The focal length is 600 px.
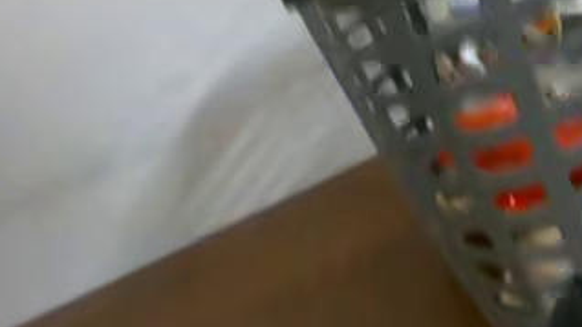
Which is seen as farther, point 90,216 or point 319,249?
point 90,216

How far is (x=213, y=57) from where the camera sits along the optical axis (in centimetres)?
60.1

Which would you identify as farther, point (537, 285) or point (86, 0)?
point (86, 0)

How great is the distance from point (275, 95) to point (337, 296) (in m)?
0.233

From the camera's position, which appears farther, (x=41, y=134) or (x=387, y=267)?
(x=41, y=134)

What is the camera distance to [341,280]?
1.638 ft

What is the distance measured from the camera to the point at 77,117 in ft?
1.986

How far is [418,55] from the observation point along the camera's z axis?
212mm

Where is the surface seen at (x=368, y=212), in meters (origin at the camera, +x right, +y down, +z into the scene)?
(0.072, 0.045, 0.568)

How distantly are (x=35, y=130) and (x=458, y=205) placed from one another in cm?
47.9

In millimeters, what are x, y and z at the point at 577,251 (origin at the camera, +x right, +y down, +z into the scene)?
(123, 37, 266)

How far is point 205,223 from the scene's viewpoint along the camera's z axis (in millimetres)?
671

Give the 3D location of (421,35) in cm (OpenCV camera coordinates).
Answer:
(4.6, -4.6, 20.9)

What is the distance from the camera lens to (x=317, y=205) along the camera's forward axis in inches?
24.47

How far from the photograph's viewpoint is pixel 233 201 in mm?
666

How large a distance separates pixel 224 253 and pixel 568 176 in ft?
1.396

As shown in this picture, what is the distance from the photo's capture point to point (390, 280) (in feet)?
1.555

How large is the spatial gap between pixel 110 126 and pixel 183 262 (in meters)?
0.163

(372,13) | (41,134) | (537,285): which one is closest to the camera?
(372,13)

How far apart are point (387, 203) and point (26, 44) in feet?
1.263

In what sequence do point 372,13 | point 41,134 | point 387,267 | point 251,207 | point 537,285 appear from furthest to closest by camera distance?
point 251,207, point 41,134, point 387,267, point 537,285, point 372,13

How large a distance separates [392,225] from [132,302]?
276 mm

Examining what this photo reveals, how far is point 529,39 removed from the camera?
215 millimetres
